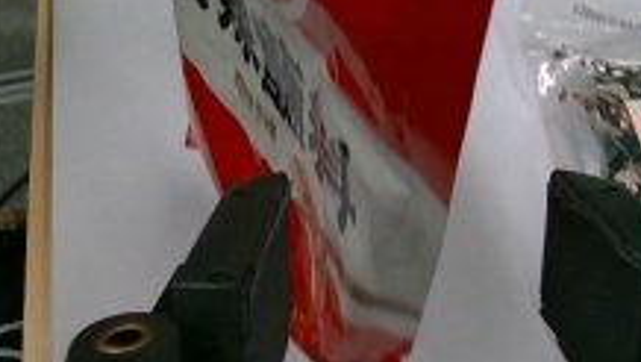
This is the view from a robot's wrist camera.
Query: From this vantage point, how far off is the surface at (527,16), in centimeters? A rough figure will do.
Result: 33 cm
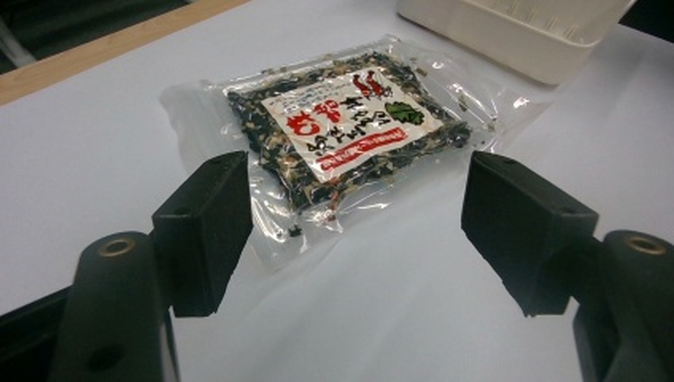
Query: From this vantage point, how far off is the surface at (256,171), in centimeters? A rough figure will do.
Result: 25 cm
